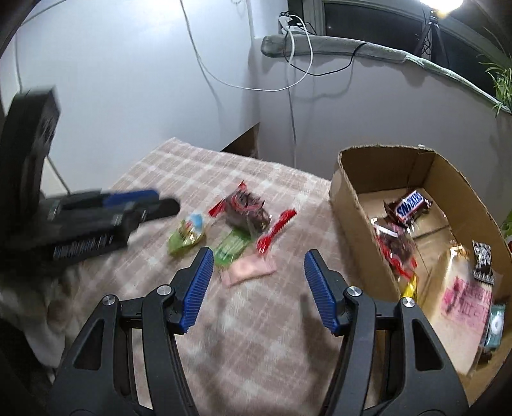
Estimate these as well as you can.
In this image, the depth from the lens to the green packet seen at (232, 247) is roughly 18 cm.
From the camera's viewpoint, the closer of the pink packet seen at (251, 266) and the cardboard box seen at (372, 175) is the pink packet.
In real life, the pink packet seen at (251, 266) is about 5 cm long.
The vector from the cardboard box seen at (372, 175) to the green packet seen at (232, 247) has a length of 17 cm.
